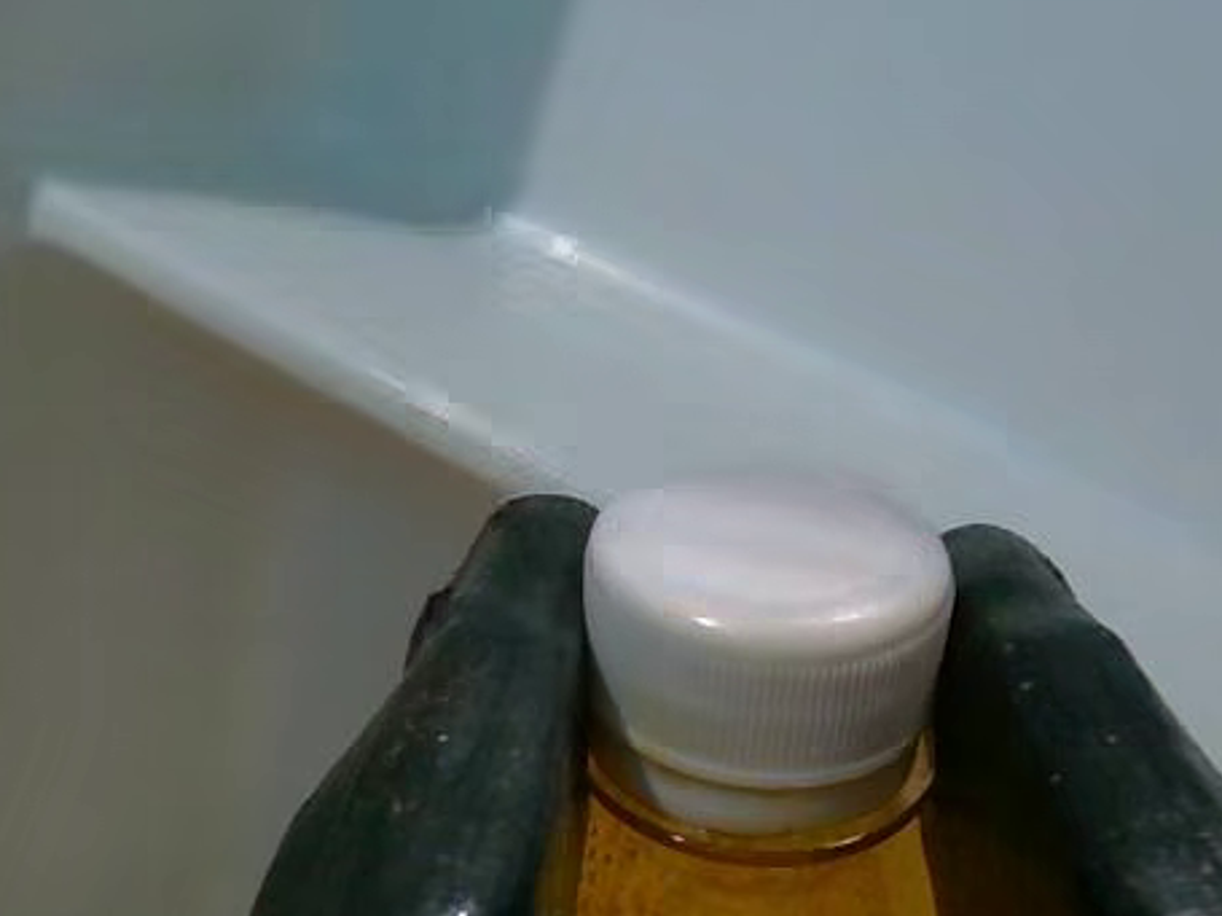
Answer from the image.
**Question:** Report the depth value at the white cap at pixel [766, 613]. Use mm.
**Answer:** 74 mm

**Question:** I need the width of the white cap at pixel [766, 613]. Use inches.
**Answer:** 1.0 in

